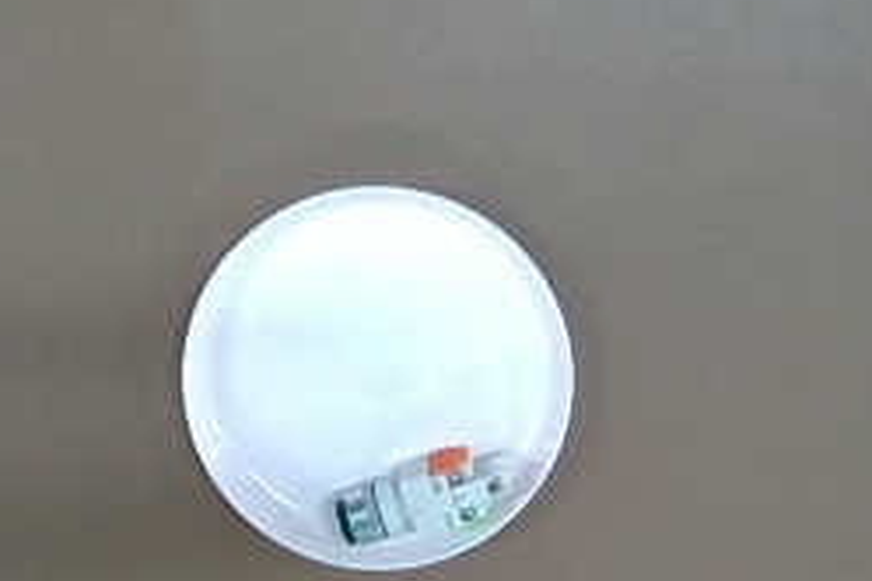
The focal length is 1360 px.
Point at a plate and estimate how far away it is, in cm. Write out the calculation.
Location: (376, 330)
Opposite edges: (183, 378), (572, 378)
Span in pixels = 572 - 183 = 389 px
Physical span ≈ 18.5 cm
Distance = focal length × physical span / span in pixels = 1360 × 18.5 / 389 = 64.7 cm
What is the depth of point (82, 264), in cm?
65.7
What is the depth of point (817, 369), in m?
0.653
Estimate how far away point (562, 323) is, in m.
0.643
